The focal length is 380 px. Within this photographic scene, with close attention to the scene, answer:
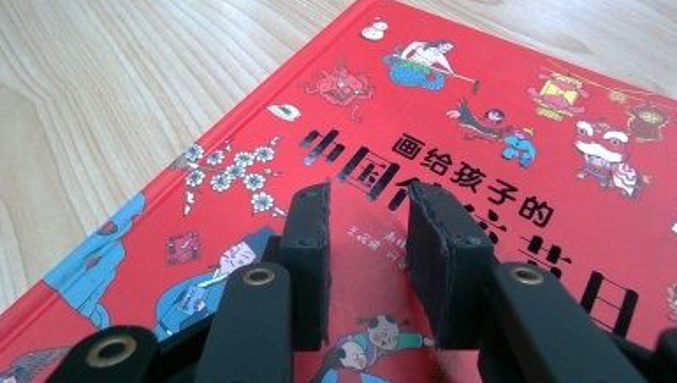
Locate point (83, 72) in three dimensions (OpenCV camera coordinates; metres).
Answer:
(-0.119, -0.055, 0.177)

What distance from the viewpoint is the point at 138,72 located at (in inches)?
6.92

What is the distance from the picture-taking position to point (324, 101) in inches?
5.72

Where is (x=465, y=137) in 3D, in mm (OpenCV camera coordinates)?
(44, -19, 133)

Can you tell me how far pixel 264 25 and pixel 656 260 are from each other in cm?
18.4

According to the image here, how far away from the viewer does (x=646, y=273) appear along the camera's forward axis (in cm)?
10.5

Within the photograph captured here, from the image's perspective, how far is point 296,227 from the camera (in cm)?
7.7

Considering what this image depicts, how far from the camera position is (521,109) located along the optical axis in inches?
5.47

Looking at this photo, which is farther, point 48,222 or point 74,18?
point 74,18

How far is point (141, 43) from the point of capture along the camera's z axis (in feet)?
0.615

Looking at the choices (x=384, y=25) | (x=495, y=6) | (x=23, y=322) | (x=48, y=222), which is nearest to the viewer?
(x=23, y=322)

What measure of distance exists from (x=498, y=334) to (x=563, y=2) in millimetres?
195

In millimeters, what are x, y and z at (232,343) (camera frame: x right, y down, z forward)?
(-15, 21, 53)

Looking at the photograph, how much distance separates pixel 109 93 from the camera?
169mm

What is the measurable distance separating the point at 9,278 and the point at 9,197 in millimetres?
35

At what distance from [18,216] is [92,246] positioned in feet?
0.144

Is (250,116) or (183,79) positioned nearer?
(250,116)

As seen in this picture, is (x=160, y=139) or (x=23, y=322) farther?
(x=160, y=139)

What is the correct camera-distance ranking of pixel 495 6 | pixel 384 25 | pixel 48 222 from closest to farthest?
pixel 48 222 → pixel 384 25 → pixel 495 6

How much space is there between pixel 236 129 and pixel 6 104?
11.4 centimetres

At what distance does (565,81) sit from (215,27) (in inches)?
6.35

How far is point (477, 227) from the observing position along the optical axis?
2.89 inches

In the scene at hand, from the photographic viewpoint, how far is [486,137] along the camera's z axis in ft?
0.435
